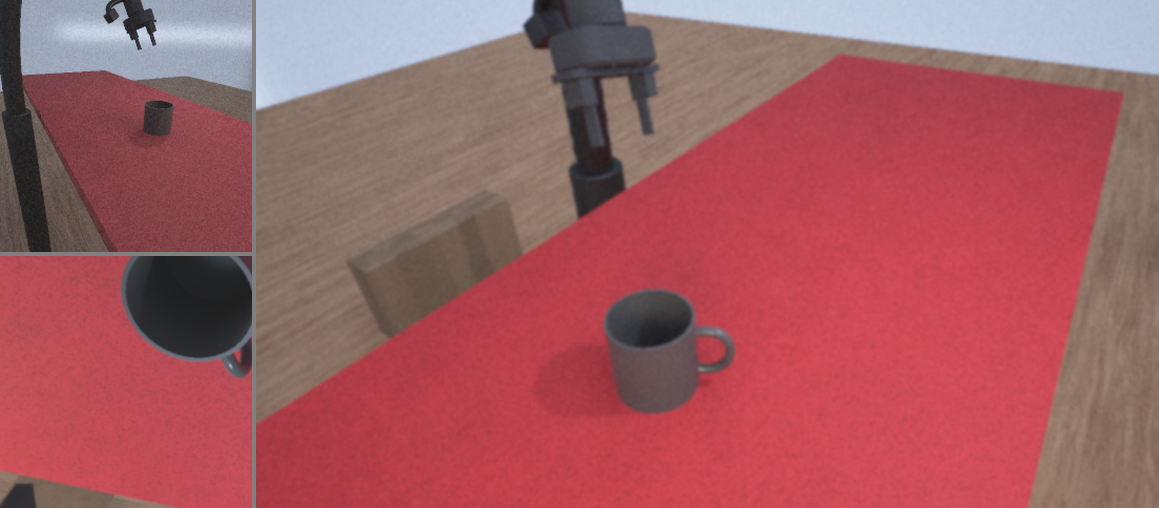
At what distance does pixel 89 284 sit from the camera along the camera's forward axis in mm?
367

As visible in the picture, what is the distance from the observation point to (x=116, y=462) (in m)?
0.506

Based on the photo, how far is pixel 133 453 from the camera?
0.486 m

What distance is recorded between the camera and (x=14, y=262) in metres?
0.381

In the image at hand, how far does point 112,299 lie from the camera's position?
368mm

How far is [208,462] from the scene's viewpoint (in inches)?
17.82

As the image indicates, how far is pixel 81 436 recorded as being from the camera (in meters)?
0.498
